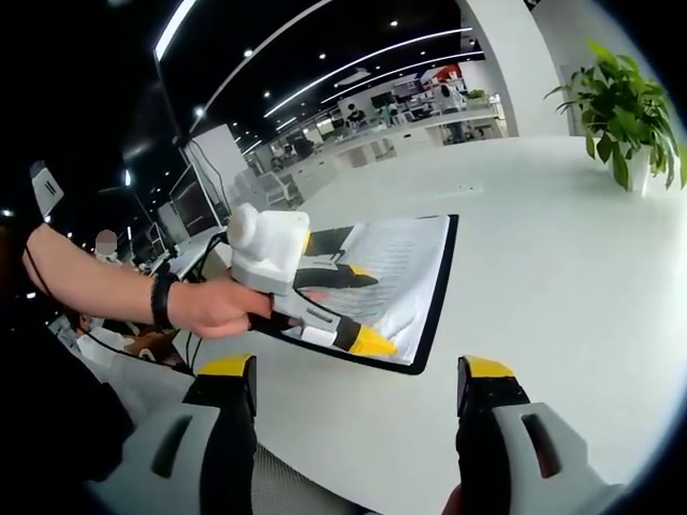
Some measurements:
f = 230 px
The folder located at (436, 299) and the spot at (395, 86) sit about 213.6 inches from each other.
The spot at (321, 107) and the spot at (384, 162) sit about 185.9 inches from each other.
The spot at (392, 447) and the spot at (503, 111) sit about 129.1 inches from each other.
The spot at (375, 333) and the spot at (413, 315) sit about 2.3 inches from each other.
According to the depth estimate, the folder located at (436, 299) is 10.6 inches from the camera.
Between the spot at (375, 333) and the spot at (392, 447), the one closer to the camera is the spot at (392, 447).
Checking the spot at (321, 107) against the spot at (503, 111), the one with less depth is the spot at (503, 111).
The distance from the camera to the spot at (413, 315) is 9.9 inches.
